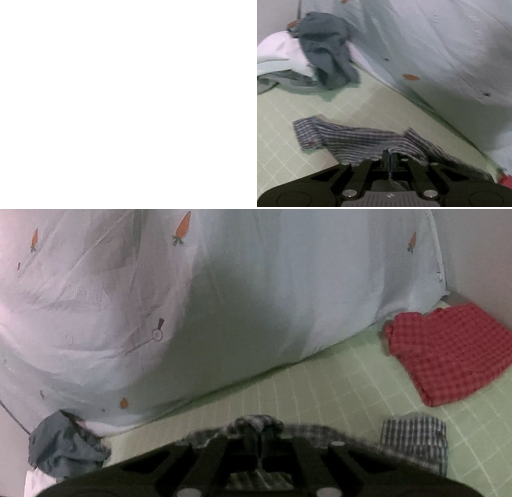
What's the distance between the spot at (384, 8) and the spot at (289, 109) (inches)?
17.4 in
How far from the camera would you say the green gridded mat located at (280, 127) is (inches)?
11.3 in
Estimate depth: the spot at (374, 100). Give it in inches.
18.9 in
